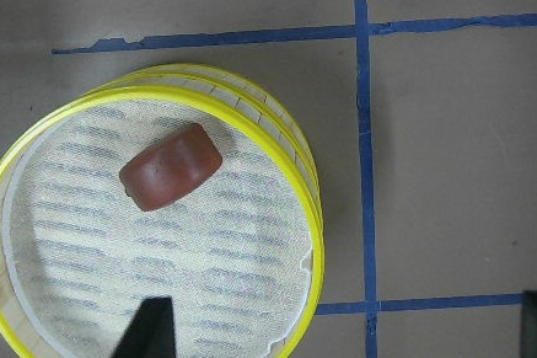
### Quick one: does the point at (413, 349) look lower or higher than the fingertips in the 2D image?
lower

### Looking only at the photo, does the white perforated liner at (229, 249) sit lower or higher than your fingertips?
higher

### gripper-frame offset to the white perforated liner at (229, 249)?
left by 63 mm, down by 71 mm and forward by 231 mm

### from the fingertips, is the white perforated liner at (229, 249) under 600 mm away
yes

